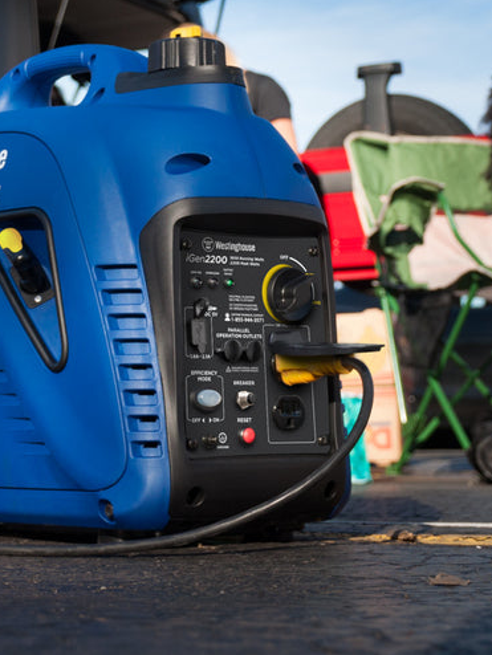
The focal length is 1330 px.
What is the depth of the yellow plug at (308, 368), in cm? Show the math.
Opposite edges: (274, 366), (351, 369)
Physical span ≈ 11.2 cm
Span in pixels = √((351 - 274)² + (369 - 366)²) = 77 px
Depth = focal length · physical span / span in pixels = 1330 · 11.2 / 77 = 193.5 cm
